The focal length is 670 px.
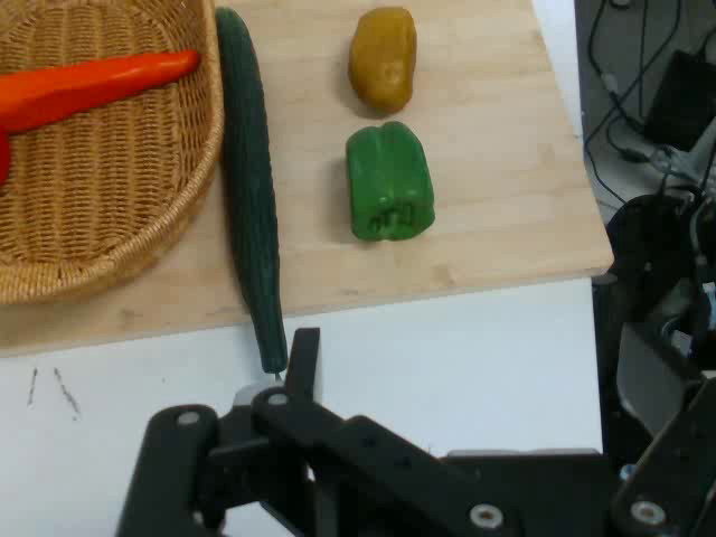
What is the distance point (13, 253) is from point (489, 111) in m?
0.39

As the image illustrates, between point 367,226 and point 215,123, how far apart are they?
129 mm

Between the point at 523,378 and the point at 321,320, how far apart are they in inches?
5.79

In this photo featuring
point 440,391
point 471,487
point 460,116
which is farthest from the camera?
point 460,116

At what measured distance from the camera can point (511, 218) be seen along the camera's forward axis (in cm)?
52.1

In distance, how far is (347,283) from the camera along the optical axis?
49.5cm

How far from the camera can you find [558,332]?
1.602 ft

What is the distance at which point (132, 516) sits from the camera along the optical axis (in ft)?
0.34

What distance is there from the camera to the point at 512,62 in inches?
23.27

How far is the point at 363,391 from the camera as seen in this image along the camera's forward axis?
0.47 metres

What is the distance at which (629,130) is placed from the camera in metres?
1.17

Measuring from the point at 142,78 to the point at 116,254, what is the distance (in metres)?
0.19

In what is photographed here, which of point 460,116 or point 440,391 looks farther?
point 460,116

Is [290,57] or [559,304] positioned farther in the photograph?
[290,57]

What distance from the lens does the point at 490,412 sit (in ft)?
1.51

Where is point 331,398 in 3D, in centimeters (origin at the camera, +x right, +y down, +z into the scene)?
(-1.8, 9.0, 46.3)

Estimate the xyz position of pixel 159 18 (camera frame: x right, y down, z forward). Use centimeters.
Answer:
(-17.4, -21.8, 59.6)

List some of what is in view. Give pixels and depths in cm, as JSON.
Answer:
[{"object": "pepper", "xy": [388, 182], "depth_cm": 47.1}]
